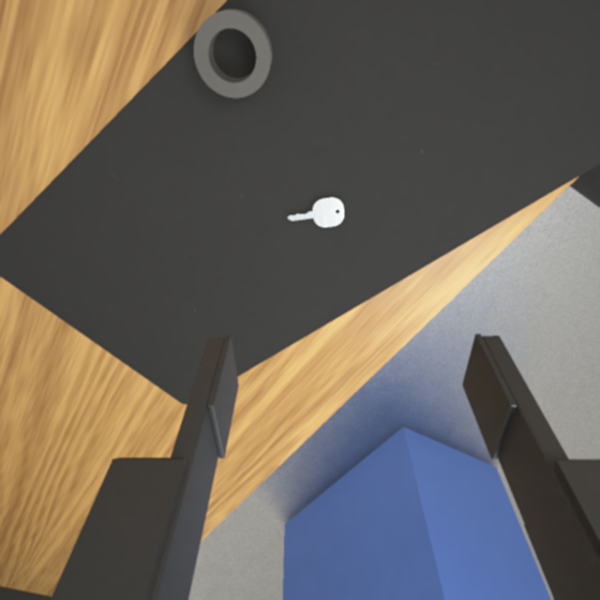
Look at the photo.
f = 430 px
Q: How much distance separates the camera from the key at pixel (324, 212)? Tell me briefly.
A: In camera coordinates, the key at pixel (324, 212) has a depth of 15 inches.
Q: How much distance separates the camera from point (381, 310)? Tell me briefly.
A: In camera coordinates, point (381, 310) has a depth of 17 inches.
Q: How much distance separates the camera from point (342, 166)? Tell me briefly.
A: In camera coordinates, point (342, 166) has a depth of 14 inches.
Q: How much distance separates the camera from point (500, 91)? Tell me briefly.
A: In camera coordinates, point (500, 91) has a depth of 12 inches.
